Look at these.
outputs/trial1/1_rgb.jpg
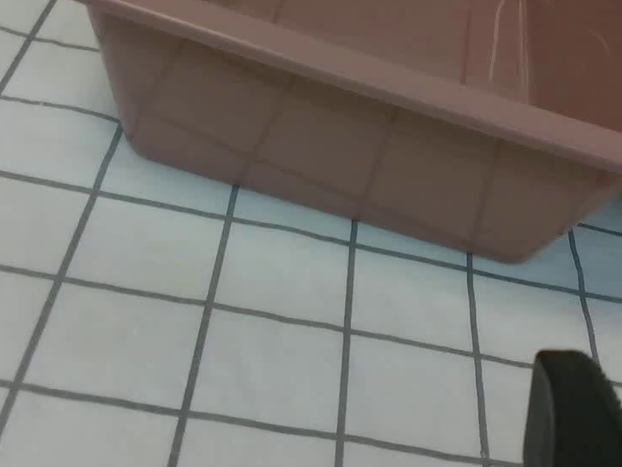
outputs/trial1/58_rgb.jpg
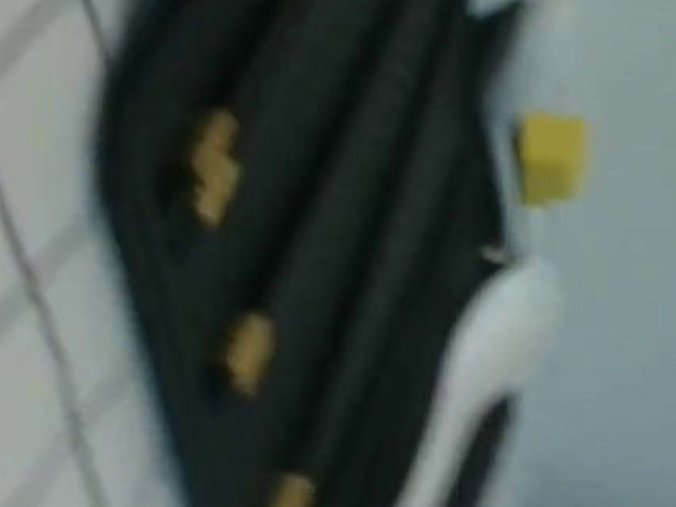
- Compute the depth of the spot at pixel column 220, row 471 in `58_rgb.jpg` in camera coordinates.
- 38.8 cm.
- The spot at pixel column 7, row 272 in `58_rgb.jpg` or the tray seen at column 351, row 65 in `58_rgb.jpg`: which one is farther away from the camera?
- The tray seen at column 351, row 65 in `58_rgb.jpg`.
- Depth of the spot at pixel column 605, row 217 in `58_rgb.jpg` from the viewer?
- 79.8 cm.
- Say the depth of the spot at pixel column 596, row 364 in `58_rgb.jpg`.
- 87.0 cm.
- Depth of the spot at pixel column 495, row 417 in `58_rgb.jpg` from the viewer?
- 67.8 cm.
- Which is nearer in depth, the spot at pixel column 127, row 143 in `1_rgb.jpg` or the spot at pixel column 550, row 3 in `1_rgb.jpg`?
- The spot at pixel column 127, row 143 in `1_rgb.jpg`.
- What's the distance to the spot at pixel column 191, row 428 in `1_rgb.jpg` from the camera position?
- 23.4 cm.
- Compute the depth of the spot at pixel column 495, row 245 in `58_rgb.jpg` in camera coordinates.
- 62.9 cm.
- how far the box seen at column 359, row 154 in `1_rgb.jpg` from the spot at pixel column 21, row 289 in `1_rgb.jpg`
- 11.8 cm.
